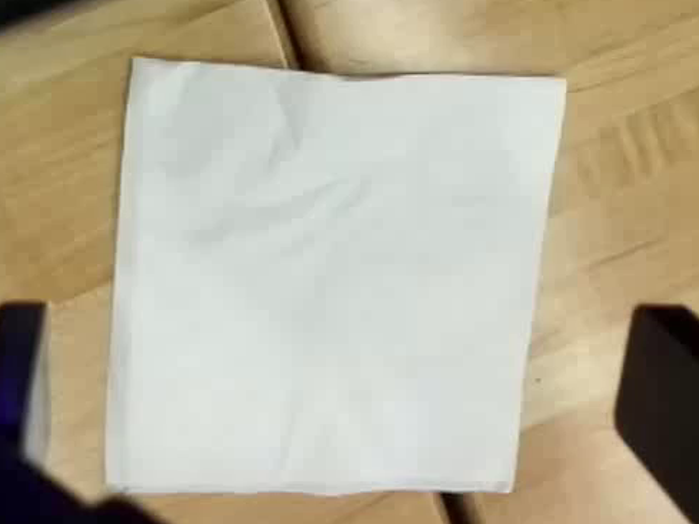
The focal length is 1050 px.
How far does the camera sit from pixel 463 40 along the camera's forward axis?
39.8 centimetres

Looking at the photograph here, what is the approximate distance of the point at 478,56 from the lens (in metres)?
0.40

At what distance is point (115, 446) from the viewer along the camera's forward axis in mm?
391

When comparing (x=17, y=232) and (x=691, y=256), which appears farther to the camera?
(x=691, y=256)

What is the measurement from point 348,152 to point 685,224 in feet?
0.47

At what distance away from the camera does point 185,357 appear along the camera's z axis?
15.41 inches

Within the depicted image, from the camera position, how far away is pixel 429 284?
417mm

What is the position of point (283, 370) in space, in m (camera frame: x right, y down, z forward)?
(-0.026, 0.042, 0.406)

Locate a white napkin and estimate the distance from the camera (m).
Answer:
(336,287), 0.405 m

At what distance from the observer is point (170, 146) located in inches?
14.64

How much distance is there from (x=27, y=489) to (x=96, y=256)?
277 mm

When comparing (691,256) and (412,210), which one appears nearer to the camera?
(412,210)

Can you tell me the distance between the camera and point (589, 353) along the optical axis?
44.7 cm

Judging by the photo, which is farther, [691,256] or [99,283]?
[691,256]

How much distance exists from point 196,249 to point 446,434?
129mm

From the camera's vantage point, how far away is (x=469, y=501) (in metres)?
0.45

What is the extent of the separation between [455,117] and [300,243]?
0.243 ft

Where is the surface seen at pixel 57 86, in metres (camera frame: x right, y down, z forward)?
(-0.101, -0.062, 0.355)
